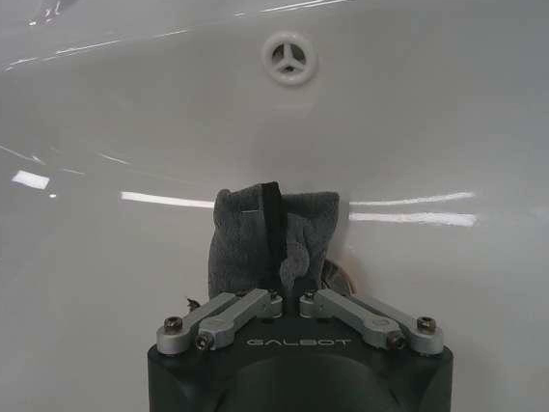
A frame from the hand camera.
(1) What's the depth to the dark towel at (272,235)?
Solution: Depth: 18.4 centimetres.
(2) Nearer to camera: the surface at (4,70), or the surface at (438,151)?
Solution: I'd say the surface at (438,151).
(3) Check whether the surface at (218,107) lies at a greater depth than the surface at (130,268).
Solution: Nope
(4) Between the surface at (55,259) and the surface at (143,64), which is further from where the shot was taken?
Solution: The more distant is the surface at (55,259).
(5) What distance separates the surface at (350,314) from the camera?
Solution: The depth is 13.1 centimetres.
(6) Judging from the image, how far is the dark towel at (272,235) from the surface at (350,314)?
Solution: Close to 6.4 centimetres.
